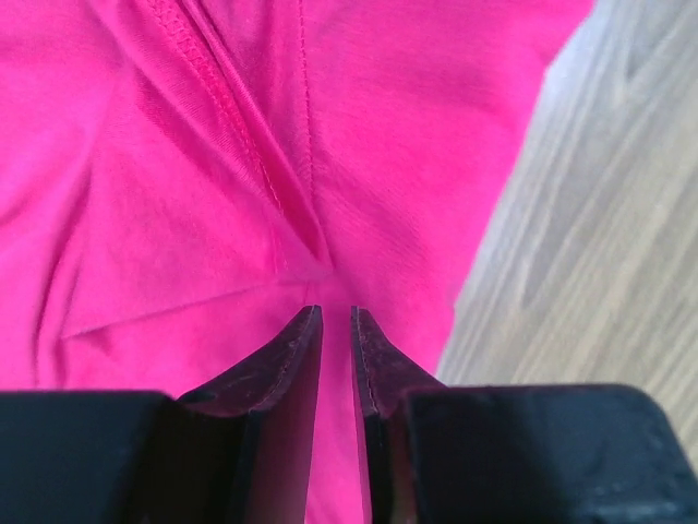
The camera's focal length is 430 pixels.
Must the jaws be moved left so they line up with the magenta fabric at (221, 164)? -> yes
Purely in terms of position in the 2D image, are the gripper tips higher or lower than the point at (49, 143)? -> lower
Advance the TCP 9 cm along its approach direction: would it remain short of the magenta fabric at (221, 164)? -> no
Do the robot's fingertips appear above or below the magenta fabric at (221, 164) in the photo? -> below
